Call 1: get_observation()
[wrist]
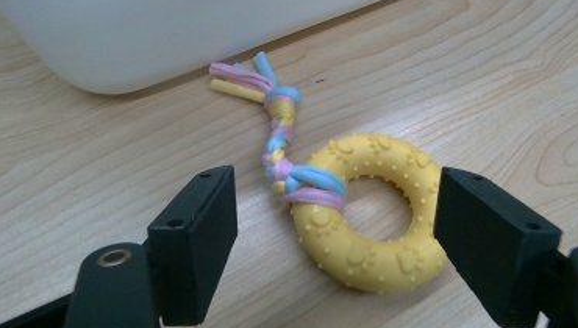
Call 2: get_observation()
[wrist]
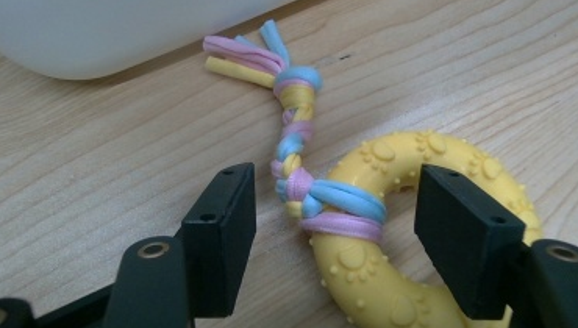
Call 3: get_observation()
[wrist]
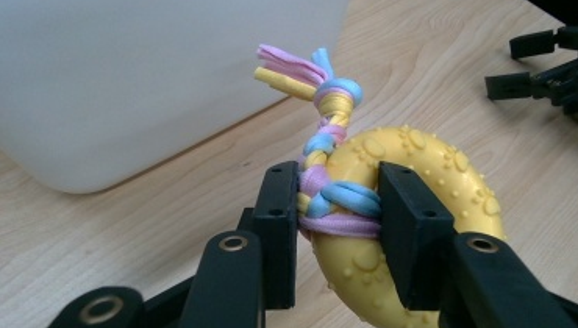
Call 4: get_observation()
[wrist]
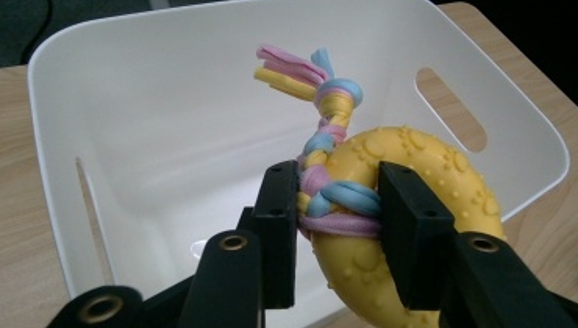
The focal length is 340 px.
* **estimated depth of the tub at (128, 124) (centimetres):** 23.5
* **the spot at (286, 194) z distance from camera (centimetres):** 8.7
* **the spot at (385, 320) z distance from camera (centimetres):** 9.1
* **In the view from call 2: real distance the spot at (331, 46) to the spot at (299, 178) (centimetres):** 7.8
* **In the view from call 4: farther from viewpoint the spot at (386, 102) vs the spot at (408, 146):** spot at (386, 102)
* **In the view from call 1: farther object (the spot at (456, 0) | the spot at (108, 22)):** spot at (456, 0)
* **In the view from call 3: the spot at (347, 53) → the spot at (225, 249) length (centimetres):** 31.1
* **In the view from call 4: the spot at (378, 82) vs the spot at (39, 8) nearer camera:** spot at (378, 82)
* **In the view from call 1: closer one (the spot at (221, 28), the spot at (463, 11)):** spot at (221, 28)
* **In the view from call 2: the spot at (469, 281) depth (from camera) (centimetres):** 6.9
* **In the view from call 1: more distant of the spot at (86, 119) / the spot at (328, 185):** spot at (86, 119)
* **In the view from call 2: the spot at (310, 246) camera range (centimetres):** 11.3
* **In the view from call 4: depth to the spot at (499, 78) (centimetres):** 21.9
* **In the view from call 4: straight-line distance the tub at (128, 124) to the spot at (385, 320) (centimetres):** 20.9
